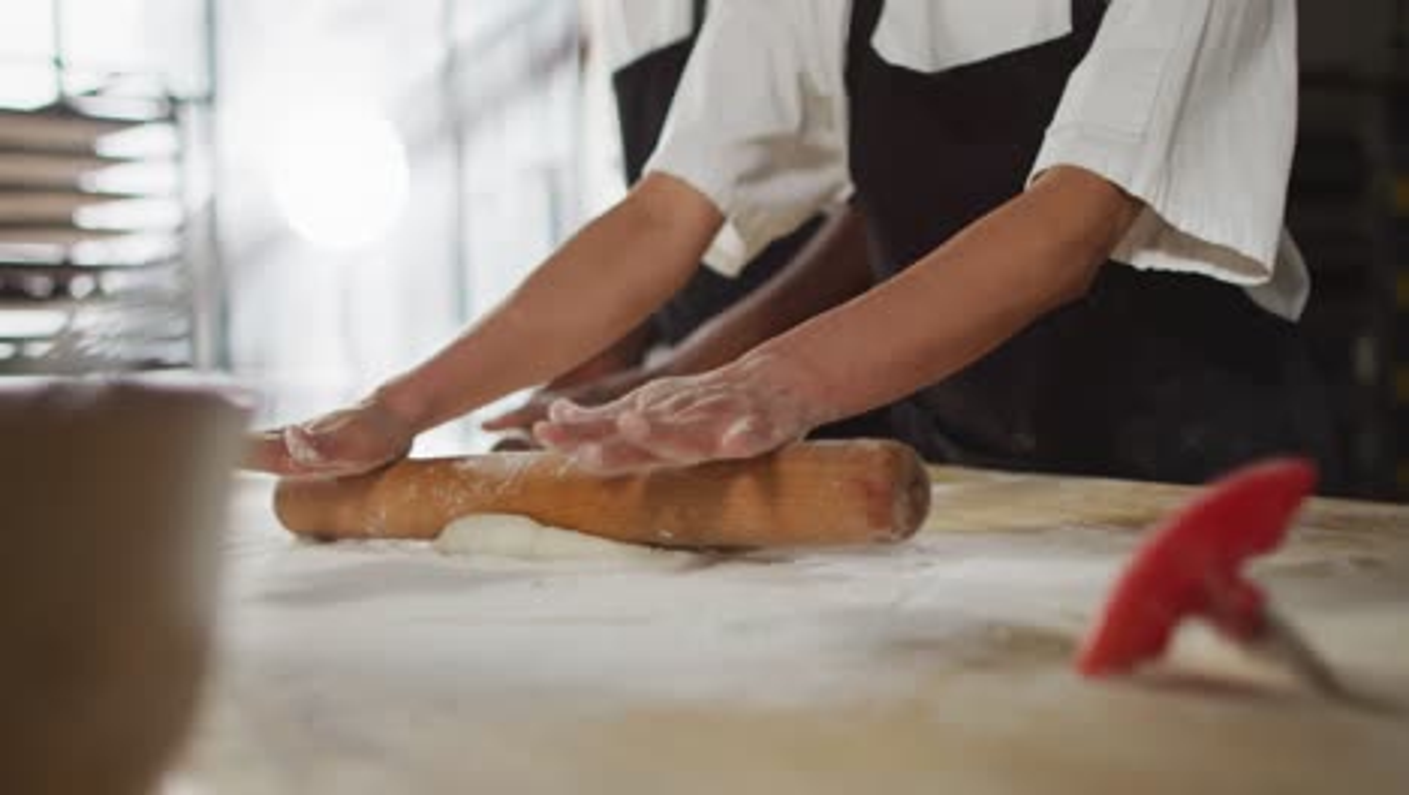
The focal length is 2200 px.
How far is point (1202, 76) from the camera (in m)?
1.478
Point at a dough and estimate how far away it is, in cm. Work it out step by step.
Position in the image: (540, 543)
Endpoints: (441, 531), (690, 558)
Apparent size = √((690 - 441)² + (558 - 531)²) = 250 px
Actual size ≈ 16.0 cm
Distance = focal length × actual size / apparent size = 2200 × 16.0 / 250 = 140.8 cm
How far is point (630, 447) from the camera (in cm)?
136.4
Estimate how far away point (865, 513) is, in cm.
129.1
